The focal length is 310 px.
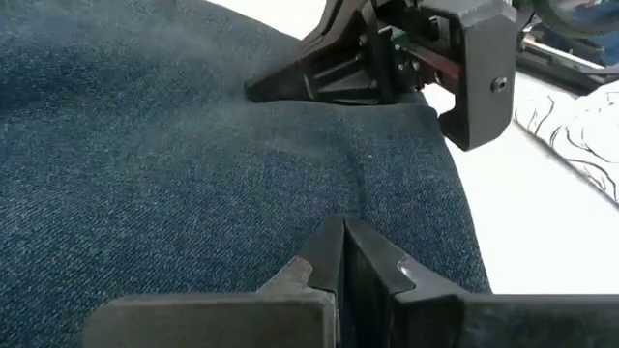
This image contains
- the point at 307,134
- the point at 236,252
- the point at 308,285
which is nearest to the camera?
the point at 308,285

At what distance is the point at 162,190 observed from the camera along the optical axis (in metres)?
0.112

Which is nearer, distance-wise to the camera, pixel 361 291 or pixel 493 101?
pixel 361 291

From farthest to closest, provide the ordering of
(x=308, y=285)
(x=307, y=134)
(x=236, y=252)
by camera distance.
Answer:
(x=307, y=134)
(x=236, y=252)
(x=308, y=285)

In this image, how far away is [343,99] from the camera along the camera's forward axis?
18.2cm

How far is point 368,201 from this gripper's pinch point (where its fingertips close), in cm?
2.3

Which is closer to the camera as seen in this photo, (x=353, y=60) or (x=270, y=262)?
(x=270, y=262)

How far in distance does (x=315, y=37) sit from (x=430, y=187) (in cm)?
10.3

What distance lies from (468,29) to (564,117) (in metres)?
0.159

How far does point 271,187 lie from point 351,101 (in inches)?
3.29

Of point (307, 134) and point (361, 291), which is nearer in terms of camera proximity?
point (361, 291)

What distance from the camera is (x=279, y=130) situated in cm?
15.0

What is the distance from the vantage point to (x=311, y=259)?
0.072m

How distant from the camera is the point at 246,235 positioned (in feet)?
0.361

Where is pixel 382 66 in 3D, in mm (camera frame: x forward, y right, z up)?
(169, 38, 60)

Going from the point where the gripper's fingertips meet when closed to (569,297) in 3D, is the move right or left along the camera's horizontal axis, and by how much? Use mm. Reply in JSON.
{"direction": "right", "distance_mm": 19}

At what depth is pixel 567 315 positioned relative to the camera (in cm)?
3.5

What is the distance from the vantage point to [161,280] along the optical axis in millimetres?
94

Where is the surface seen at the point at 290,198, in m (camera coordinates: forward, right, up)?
(0.124, -0.009, -0.008)

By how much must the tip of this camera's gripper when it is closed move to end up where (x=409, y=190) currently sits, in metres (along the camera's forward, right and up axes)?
(0.015, 0.029, 0.014)

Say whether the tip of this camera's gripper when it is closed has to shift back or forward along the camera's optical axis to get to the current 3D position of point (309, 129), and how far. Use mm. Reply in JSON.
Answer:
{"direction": "forward", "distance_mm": 44}

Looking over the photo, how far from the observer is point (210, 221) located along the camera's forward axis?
11.0 cm

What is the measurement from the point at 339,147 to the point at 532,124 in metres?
0.150

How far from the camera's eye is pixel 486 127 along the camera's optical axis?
0.435 feet

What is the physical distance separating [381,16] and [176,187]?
0.426 feet

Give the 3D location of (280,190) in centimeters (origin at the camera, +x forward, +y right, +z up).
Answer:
(12.5, -1.2, -0.5)
